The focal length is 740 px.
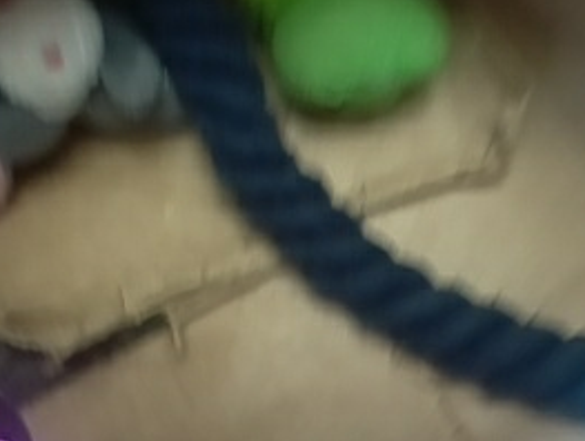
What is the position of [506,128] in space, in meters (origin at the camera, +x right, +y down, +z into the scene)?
(0.052, -0.022, 0.176)

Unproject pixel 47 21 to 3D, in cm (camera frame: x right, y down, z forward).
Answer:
(-5.0, -4.0, 14.6)

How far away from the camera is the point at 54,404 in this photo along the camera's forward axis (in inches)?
6.91

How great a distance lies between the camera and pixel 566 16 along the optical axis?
17.3cm

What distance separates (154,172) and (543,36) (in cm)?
10.1

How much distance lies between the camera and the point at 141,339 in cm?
17.6

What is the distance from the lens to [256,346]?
0.174 metres

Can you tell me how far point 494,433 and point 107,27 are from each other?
0.124 meters

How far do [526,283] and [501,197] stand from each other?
2.1cm

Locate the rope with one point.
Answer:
(312,221)

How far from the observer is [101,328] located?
0.576 ft

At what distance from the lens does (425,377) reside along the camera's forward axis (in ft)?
0.556

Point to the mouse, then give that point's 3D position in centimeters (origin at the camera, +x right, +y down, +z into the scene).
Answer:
(36, 65), at (-5.2, -3.1, 14.6)

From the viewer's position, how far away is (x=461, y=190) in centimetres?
17.6

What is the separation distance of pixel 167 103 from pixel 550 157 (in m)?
0.091

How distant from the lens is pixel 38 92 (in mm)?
148
